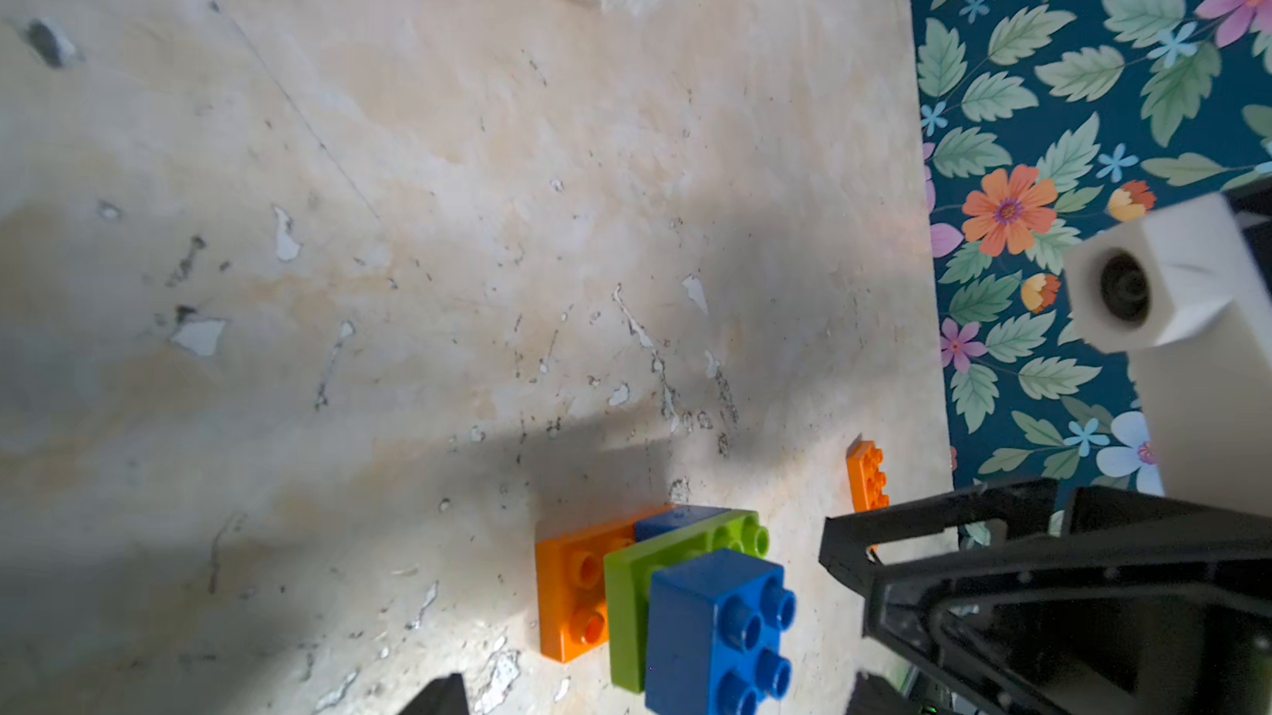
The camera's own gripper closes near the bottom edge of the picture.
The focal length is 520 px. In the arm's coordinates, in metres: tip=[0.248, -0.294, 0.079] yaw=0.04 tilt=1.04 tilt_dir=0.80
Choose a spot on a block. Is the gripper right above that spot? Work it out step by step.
Block: pixel (720, 600)
Where the gripper would land: (473, 642)
Offset right in the image: about 0.023 m
Offset up in the image: about 0.014 m
Image right, in the arm's axes = (cos(yaw), sin(yaw)) = (cos(0.04), sin(0.04)) = (0.999, 0.040)
Image up, in the arm's axes = (-sin(yaw), cos(yaw)) = (-0.040, 0.999)
Move = offset right * image right + offset up * image up = 0.023 * (0.999, 0.040) + 0.014 * (-0.040, 0.999) = (0.022, 0.015) m
New position = tip + move = (0.248, -0.294) + (0.022, 0.015) = (0.270, -0.279) m
Length of the move = sqrt(0.022^2 + 0.015^2) = 0.027 m
Lined up (within 0.02 m)? 0.027 >= 0.02, so no
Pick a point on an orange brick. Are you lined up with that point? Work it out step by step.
Orange brick: pixel (571, 558)
Where the gripper would land: (473, 642)
Offset right in the image: about 0.023 m
Offset up in the image: about 0.020 m
Image right, in the arm's axes = (cos(yaw), sin(yaw)) = (cos(0.04), sin(0.04)) = (0.999, 0.040)
Image up, in the arm's axes = (-sin(yaw), cos(yaw)) = (-0.040, 0.999)
Move = offset right * image right + offset up * image up = 0.023 * (0.999, 0.040) + 0.020 * (-0.040, 0.999) = (0.022, 0.021) m
New position = tip + move = (0.248, -0.294) + (0.022, 0.021) = (0.270, -0.273) m
Length of the move = sqrt(0.022^2 + 0.021^2) = 0.030 m
Lined up (within 0.02 m)? 0.030 >= 0.02, so no
